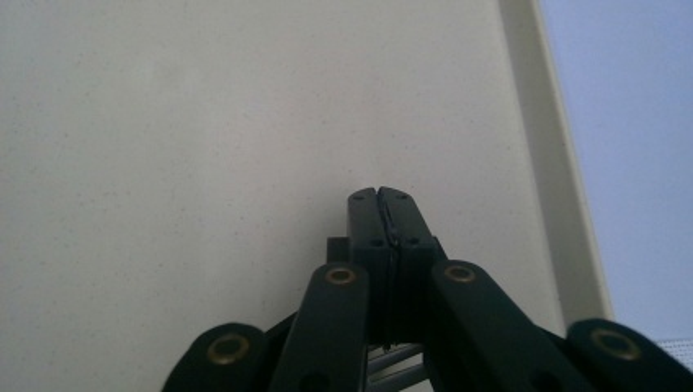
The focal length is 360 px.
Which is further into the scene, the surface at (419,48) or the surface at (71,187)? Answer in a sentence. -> In this photo, of the surface at (419,48) and the surface at (71,187), the more distant one is the surface at (419,48).
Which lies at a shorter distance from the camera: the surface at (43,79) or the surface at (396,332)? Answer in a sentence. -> Depth-wise, of the surface at (43,79) and the surface at (396,332), the nearer is the surface at (396,332).
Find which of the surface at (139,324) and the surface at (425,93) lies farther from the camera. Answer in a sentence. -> Of the surface at (139,324) and the surface at (425,93), the one farther from the camera is the surface at (425,93).
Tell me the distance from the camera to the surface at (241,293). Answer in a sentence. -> The camera's distance to the surface at (241,293) comes out to 0.105 m.
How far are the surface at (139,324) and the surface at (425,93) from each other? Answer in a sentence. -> The direct distance between the surface at (139,324) and the surface at (425,93) works out to 0.119 m.
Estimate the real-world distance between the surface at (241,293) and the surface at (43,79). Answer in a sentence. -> The real-world distance between the surface at (241,293) and the surface at (43,79) is approximately 0.091 m.
